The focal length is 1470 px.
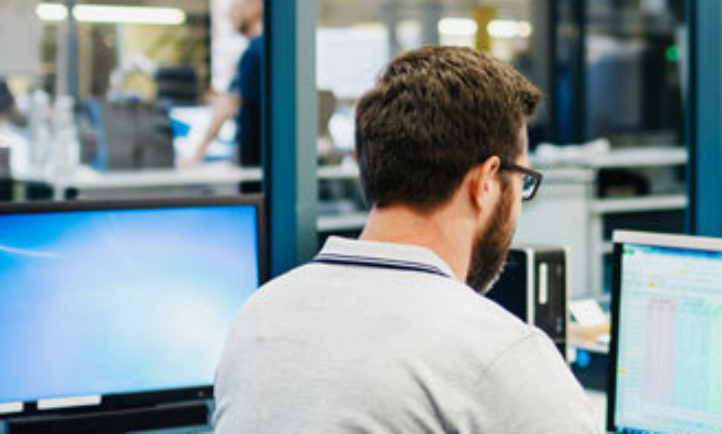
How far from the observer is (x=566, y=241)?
468 centimetres

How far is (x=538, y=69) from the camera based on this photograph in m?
10.2

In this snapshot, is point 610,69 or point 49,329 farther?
point 610,69

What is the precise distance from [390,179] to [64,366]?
1.03 m

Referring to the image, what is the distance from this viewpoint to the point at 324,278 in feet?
5.07

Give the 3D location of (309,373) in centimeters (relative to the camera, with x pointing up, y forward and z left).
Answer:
(-16, 146, 5)

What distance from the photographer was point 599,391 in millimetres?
3225

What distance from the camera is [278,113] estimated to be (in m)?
3.02

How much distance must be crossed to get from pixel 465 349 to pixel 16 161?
2.81m

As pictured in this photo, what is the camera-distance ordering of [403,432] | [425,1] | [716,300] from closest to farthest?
1. [403,432]
2. [716,300]
3. [425,1]

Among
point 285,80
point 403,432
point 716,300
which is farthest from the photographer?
point 285,80

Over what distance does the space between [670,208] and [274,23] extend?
1.60 metres

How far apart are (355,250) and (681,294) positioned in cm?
80

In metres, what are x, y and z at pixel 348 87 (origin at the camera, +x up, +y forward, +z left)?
(0.35, 3.98, 0.03)

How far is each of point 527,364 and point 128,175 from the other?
443cm

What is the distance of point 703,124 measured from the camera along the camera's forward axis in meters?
3.76

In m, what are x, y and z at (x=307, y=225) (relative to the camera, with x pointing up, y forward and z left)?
(-0.02, 2.99, 0.11)

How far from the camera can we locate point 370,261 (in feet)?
5.07

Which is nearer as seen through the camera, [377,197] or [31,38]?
[377,197]

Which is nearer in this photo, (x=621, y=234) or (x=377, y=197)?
(x=377, y=197)

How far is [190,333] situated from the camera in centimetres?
251

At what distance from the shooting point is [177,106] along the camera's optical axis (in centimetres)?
693

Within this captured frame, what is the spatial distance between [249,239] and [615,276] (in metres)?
0.65
